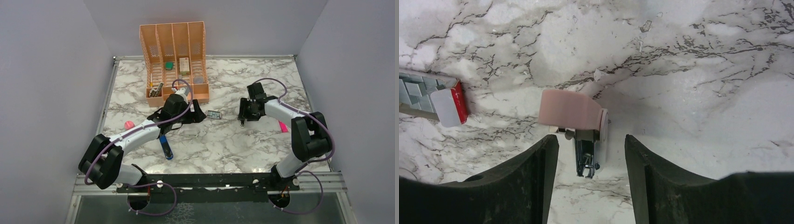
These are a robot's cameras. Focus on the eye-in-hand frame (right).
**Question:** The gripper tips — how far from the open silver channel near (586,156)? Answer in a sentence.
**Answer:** The open silver channel near (586,156) sits 1.5 cm from the gripper's fingertips.

